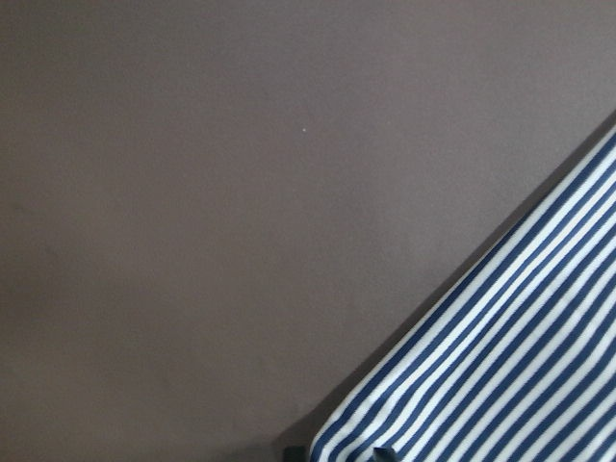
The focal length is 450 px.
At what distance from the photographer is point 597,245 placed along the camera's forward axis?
16.7 cm

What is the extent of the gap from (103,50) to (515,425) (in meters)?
0.207

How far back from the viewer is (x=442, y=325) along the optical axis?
0.163 meters

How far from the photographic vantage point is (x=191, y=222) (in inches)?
6.57

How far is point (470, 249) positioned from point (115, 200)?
134 mm

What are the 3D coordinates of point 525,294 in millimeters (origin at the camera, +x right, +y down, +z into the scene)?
(80, 22, 165)

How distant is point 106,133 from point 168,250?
0.050 m

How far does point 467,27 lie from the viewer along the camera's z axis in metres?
0.175

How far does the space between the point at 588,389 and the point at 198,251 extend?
151mm

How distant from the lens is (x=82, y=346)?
16.3 centimetres

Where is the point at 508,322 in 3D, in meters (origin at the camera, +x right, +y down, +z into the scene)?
(0.073, 0.033, 0.164)

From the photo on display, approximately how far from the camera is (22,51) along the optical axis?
0.556ft

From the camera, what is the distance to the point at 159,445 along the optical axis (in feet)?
0.529

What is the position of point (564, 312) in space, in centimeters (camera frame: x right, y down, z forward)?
(9.4, 2.9, 16.4)

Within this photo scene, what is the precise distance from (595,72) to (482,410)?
13.7cm

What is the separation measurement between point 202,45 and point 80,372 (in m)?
0.130

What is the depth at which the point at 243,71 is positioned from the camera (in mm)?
171

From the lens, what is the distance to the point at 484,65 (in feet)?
0.570
